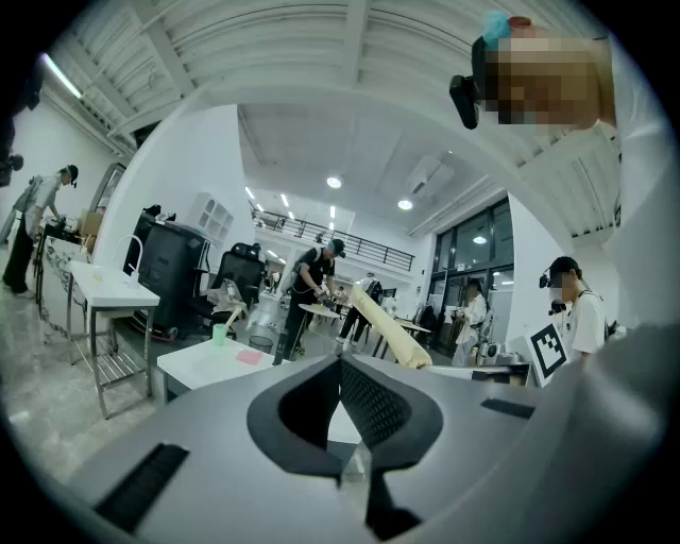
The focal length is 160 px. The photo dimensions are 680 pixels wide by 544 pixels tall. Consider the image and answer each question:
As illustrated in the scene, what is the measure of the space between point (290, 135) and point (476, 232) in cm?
659.3

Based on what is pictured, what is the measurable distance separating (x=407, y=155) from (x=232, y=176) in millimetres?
4773

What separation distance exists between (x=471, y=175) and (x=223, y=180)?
6296 mm

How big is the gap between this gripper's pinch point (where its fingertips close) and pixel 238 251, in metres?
2.03

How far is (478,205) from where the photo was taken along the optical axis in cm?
341.5

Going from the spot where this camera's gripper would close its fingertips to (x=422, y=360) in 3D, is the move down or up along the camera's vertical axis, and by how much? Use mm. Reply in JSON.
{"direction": "down", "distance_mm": 59}

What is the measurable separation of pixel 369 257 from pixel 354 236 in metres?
1.08

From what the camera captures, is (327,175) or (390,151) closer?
(390,151)

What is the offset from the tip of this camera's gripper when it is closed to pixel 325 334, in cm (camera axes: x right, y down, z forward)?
(-32.3, 136.2, 331.9)

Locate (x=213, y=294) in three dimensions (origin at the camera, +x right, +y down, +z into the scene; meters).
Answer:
(-1.275, 0.239, 1.355)

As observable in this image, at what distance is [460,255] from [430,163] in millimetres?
2948

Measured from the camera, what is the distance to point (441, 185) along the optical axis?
13.574 ft

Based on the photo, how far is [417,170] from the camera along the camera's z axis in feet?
13.44

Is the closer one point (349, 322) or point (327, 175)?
point (349, 322)

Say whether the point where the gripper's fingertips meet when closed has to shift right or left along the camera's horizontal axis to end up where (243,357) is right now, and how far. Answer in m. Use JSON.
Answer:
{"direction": "left", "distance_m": 0.461}

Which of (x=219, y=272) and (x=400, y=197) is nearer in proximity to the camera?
(x=219, y=272)

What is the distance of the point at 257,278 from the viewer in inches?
67.33

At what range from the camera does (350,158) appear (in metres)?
4.78

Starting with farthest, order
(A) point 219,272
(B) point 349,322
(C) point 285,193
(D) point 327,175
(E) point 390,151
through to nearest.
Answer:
(C) point 285,193 → (D) point 327,175 → (E) point 390,151 → (B) point 349,322 → (A) point 219,272

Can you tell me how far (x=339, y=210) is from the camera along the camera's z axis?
6.77 meters

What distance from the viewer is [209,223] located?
8.058ft

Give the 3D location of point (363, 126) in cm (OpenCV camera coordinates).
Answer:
(68.9, -411.8, 360.9)

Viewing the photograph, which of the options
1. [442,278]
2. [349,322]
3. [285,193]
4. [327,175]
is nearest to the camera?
[349,322]

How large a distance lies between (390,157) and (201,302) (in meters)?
5.75

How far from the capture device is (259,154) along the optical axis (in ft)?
16.65

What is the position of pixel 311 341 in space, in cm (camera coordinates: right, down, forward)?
(-48.8, 123.8, 264.3)

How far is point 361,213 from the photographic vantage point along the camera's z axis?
6792 mm
